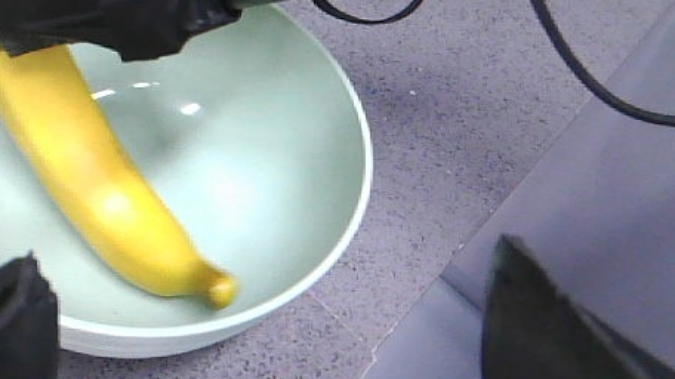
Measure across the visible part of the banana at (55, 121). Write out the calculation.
Actual span ≈ 3.5 cm
Edges: (19, 146), (90, 99)
Span in pixels = √((90 − 19)² + (146 − 99)²) = 85 px
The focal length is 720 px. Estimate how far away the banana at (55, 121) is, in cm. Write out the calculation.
Depth = focal length × actual span ÷ span in pixels = 720 × 3.5 ÷ 85 = 29.6 cm
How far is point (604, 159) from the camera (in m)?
0.925
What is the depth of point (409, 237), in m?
0.421
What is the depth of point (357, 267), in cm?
39.8
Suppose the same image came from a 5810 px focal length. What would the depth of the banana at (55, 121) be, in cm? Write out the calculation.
Depth = focal length × actual span ÷ span in pixels = 5810 × 3.5 ÷ 85 = 239.2 cm
